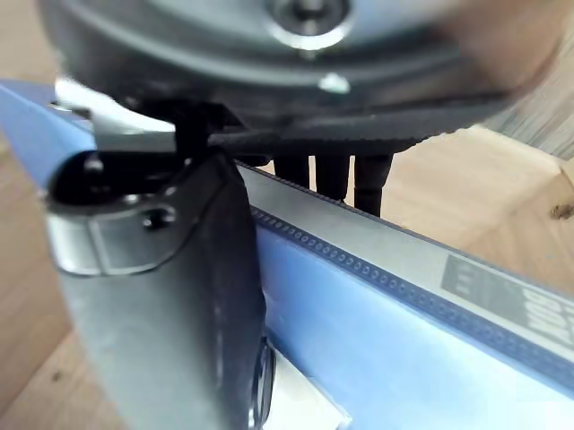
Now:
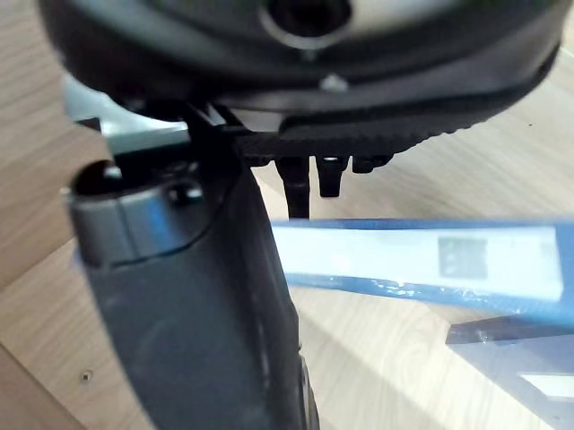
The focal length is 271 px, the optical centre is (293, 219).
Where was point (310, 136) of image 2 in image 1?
on the gripper
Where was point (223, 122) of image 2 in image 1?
on the gripper
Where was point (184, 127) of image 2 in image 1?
moved
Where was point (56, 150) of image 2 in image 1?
[18, 331]
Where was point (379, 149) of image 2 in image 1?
on the gripper
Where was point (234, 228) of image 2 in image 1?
on the gripper
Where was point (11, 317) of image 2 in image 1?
out of view
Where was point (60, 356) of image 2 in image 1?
out of view
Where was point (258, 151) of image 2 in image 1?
on the gripper
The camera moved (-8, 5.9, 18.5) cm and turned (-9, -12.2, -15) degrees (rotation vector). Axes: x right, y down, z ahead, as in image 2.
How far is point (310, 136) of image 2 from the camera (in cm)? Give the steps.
In image 1: it moves with the camera, so can't triangulate
Estimated depth ≈ 6.5 cm
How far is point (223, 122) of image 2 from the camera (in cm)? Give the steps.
In image 1: it moves with the camera, so can't triangulate
Estimated depth ≈ 5.8 cm
